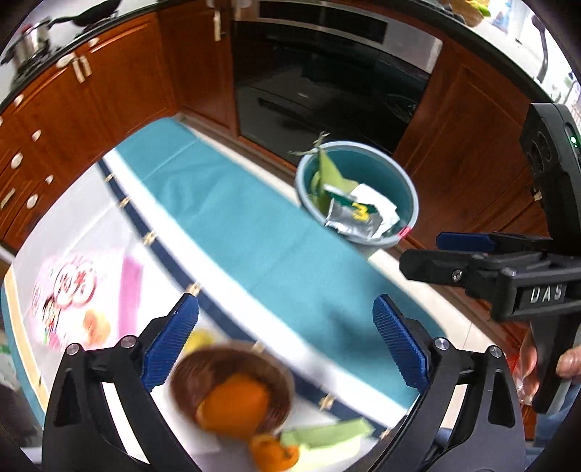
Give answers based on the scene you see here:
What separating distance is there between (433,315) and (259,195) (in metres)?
0.815

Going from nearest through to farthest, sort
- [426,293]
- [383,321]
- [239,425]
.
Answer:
1. [383,321]
2. [239,425]
3. [426,293]

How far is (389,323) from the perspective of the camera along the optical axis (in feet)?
0.298

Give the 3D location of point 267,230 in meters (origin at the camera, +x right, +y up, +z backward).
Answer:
(-0.019, 0.008, -0.259)

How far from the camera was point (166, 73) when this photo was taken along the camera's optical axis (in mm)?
794

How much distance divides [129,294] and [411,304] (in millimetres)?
316

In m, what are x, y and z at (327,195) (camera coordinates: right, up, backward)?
(0.082, 0.077, -0.409)

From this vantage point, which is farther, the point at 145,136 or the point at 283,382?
the point at 145,136

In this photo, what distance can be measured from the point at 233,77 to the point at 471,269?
33.84 inches

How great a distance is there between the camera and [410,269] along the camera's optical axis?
0.113 metres

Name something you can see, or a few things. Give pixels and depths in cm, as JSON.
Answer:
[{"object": "bowl", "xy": [276, 367], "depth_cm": 15.7}]

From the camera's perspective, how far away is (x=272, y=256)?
0.800ft

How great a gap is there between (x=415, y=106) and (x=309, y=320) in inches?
18.92

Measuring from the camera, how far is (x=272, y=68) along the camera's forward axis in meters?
0.529

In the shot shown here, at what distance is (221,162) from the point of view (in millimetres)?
307

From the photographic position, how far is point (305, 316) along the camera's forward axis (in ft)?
0.706

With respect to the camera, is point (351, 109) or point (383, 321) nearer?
point (383, 321)

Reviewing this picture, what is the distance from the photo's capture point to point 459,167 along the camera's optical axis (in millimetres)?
388
